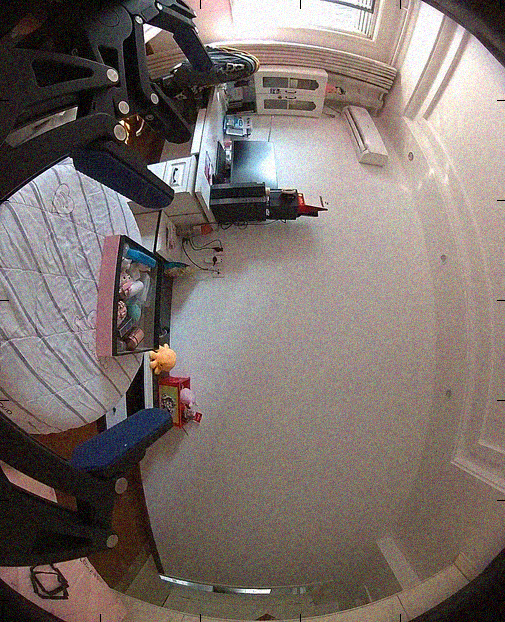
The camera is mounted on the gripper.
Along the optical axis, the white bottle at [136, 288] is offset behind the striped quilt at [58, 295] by 0.22 m.
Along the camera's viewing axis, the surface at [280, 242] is 1.74 m out.
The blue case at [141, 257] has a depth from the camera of 0.56 m.
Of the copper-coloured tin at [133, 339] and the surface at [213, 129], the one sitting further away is the surface at [213, 129].
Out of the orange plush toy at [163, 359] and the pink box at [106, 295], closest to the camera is the pink box.
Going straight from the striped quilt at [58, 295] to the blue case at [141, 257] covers 0.25 m.
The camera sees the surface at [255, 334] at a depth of 1.67 m.
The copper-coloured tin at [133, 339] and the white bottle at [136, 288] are 0.13 m apart.
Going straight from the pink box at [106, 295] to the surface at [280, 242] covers 1.47 m.
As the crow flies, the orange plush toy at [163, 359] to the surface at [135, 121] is 2.02 m.
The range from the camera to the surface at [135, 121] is 1.50 m.
